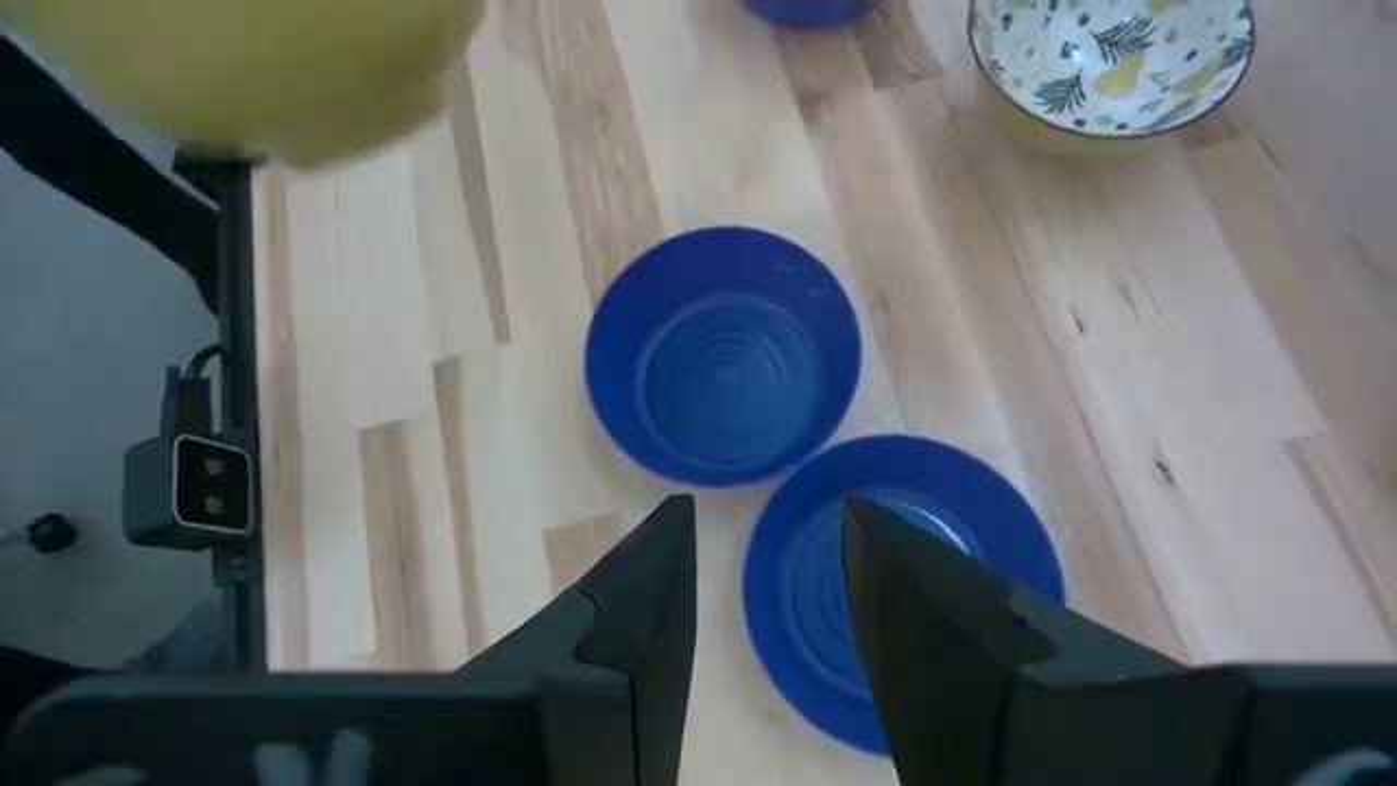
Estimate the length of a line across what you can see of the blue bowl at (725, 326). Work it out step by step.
Physical span ≈ 12.0 cm
Edge pixels: (586, 356), (858, 356)
Apparent span = 858 - 586 = 272 px
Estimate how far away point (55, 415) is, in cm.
134.0
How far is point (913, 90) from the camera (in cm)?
38.2
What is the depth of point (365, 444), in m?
0.356
